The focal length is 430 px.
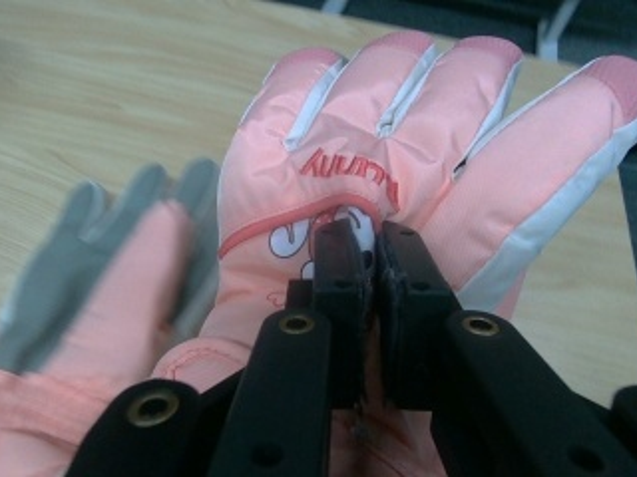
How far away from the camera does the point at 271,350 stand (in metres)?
0.067

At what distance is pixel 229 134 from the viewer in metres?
0.331

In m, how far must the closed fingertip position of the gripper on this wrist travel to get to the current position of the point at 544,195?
0.055

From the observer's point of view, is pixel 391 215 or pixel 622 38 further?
pixel 622 38

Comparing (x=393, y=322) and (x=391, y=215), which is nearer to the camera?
(x=393, y=322)

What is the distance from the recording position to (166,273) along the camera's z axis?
205 mm

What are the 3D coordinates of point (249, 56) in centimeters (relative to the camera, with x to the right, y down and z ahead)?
(-6.1, -16.3, 38.7)

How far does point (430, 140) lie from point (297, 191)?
0.151 feet

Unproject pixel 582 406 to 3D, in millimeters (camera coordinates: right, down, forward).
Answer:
(33, 21, 54)

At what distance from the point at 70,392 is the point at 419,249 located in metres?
0.163

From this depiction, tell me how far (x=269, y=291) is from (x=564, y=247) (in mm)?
236

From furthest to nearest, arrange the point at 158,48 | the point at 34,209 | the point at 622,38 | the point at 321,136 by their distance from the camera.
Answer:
the point at 622,38 > the point at 158,48 > the point at 34,209 > the point at 321,136

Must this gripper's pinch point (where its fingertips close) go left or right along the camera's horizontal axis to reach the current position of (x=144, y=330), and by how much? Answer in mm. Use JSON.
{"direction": "left", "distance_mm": 86}

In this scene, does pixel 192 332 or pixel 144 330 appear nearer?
pixel 144 330

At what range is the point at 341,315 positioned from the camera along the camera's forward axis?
0.079 metres

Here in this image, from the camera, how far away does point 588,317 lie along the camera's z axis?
0.263 metres

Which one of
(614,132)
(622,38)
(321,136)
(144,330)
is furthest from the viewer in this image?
(622,38)

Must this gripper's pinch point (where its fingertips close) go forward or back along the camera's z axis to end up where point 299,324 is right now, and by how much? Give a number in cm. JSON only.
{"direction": "back", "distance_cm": 3.7}

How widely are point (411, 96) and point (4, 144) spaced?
0.995ft

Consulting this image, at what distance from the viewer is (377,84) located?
15.9 cm

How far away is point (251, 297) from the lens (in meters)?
0.143

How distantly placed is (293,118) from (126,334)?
0.118 meters

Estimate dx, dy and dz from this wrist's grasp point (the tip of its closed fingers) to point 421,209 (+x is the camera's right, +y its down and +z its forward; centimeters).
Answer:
(2.2, -1.5, 1.9)

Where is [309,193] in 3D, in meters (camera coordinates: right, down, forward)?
(-0.003, -0.015, 0.142)

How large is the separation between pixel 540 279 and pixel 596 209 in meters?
0.083

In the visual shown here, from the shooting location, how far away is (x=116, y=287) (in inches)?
7.81

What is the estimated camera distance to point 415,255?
0.301 ft
